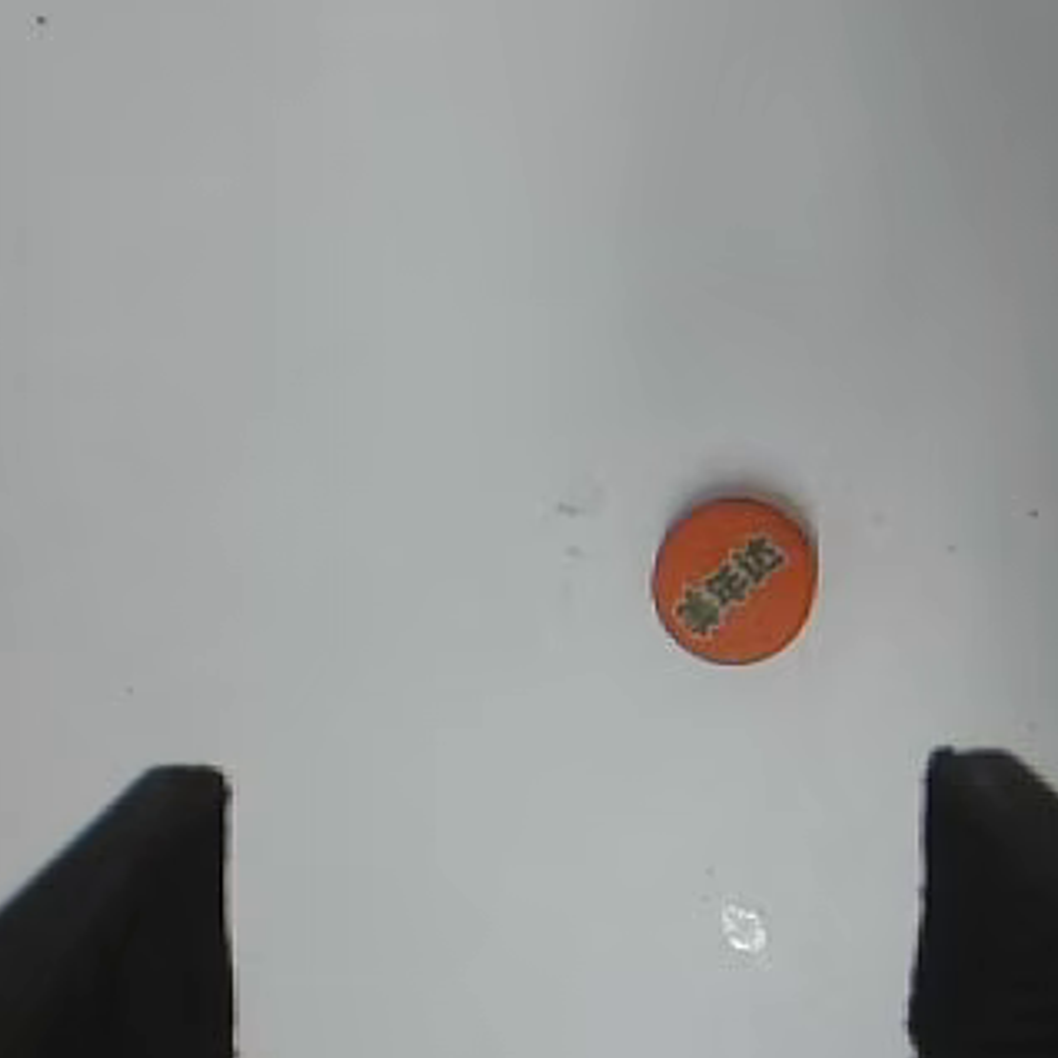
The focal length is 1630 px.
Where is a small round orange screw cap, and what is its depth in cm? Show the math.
Position in the image: (736, 573)
Endpoints: (716, 659), (755, 501)
Span in the image = sqrt((755 - 716)**2 + (659 - 501)**2) = 163 px
Physical span ~ 2.8 cm
Distance from the camera = focal length * physical span / span in the image = 1630 * 2.8 / 163 = 28.0 cm
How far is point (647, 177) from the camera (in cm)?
27.7
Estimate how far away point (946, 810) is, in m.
0.109
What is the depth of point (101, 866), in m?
0.099
